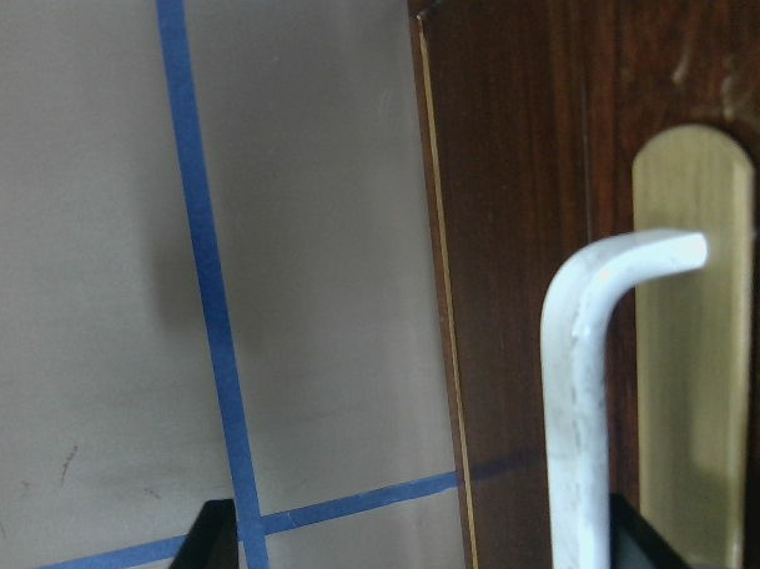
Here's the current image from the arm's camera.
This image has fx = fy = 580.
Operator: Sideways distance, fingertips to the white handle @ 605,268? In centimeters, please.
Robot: right: 3.5cm
